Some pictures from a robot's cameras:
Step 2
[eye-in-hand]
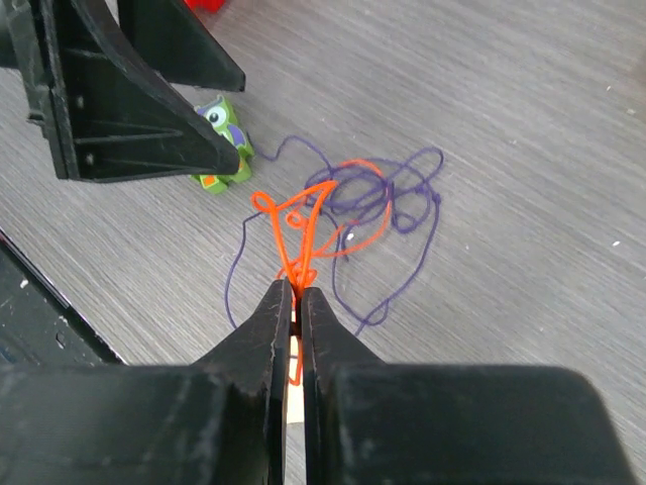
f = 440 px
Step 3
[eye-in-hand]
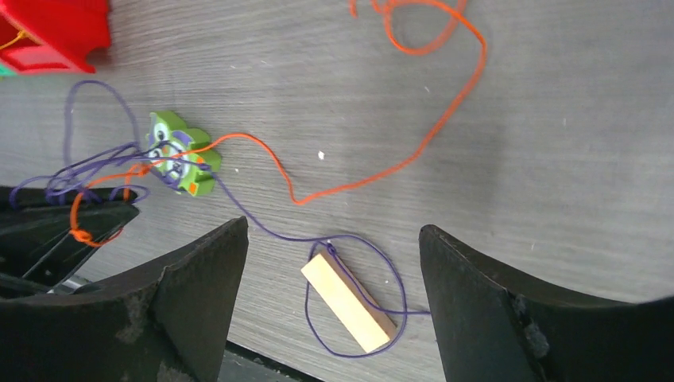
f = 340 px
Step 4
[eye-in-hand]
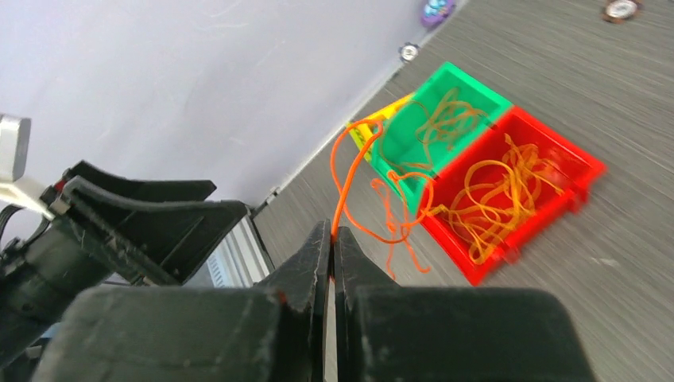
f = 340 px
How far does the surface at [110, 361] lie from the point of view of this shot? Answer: 3.0 cm
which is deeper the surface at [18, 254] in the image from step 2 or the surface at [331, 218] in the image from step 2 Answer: the surface at [18, 254] in the image from step 2
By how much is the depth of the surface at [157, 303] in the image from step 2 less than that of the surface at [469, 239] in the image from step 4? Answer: 10.0 cm
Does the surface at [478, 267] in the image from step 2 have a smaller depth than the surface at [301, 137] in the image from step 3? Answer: no
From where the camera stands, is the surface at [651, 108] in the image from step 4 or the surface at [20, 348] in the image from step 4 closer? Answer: the surface at [20, 348] in the image from step 4
